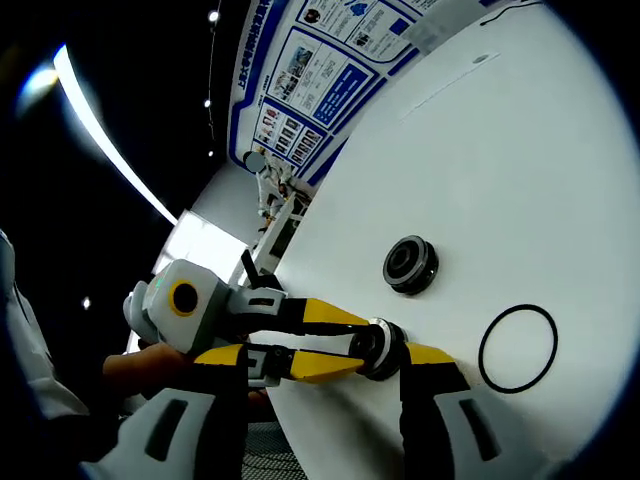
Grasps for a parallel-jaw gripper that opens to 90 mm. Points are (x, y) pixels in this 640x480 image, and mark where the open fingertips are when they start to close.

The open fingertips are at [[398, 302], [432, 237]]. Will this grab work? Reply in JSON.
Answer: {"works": true}

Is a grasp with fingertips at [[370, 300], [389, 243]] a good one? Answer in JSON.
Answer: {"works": false, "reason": "misses"}

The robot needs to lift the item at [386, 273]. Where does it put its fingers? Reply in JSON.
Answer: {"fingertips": [[388, 302], [437, 233]]}

